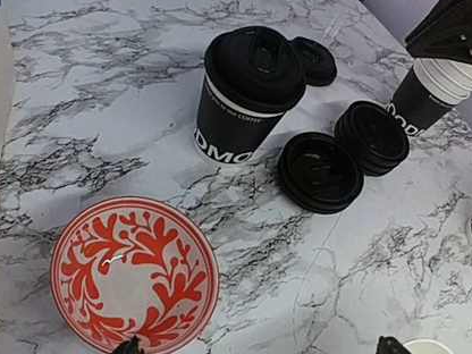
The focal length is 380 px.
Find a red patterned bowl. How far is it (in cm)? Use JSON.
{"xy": [133, 267], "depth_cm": 28.1}
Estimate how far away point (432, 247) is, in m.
0.421
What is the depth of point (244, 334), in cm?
29.5
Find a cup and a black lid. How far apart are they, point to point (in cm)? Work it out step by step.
Cup: at (254, 81), depth ~ 28.8 cm
Black lid: at (320, 176), depth ~ 39.7 cm
Difference in the image plane ~ 10.3 cm
Depth difference = 39.7 - 28.8 = 10.9 cm
Straight-line distance = sqrt(difference in the image plane**2 + depth difference**2) = sqrt(10.3**2 + 10.9**2) = 15.0 cm
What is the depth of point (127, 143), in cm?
36.1
